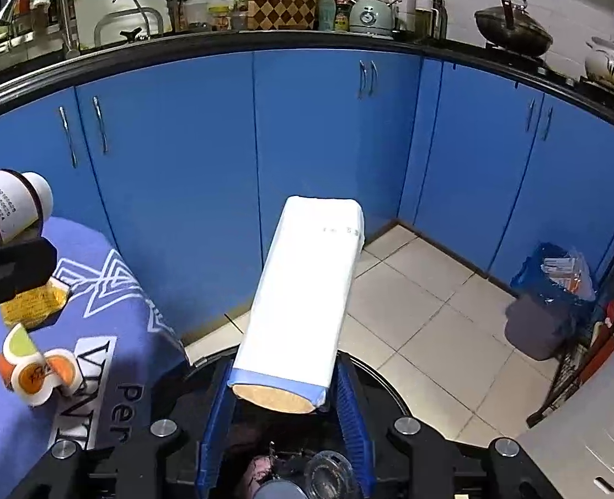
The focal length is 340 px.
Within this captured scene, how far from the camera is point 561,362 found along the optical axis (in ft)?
2.560

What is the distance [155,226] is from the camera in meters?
0.672

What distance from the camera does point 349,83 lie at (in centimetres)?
84.7

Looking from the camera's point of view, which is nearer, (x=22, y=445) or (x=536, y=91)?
(x=22, y=445)

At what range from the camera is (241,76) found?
639 millimetres

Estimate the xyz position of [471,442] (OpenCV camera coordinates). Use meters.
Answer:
(0.434, 0.478, 0.692)

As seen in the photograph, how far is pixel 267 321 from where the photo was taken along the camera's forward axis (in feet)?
0.362

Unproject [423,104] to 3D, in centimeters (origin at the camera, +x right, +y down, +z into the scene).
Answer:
(43.0, -53.6, 111.6)

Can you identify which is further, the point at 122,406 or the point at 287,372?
the point at 122,406

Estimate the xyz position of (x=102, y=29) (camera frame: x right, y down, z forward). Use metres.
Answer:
(-0.562, -0.650, 0.688)

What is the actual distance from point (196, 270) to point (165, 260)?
0.102 m

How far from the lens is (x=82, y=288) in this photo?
0.250m

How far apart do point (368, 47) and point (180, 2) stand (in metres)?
0.610

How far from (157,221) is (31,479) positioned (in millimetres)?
688

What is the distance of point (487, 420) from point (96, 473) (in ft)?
3.151

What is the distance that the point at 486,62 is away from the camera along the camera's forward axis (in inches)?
33.77

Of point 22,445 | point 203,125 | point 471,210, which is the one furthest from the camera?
point 471,210

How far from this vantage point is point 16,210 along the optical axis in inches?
3.61

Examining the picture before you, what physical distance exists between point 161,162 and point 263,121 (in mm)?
255

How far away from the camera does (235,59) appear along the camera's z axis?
0.609 metres

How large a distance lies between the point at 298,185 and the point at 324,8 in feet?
2.926

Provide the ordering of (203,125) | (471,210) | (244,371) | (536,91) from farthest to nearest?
(471,210) > (536,91) > (203,125) > (244,371)

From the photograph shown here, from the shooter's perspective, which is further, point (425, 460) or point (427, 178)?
point (427, 178)
